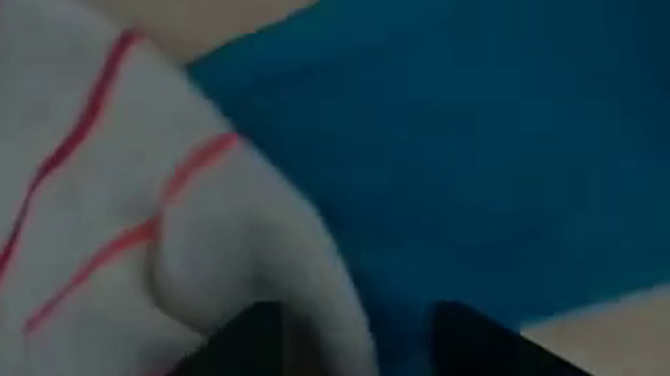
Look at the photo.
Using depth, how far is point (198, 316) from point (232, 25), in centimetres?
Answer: about 5.3 cm
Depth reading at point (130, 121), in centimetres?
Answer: about 11.6 cm
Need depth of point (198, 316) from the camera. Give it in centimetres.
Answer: about 11.7 cm
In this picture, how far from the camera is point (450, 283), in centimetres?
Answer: about 13.0 cm
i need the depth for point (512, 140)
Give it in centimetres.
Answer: about 13.0 cm
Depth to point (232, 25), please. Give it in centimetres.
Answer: about 12.3 cm
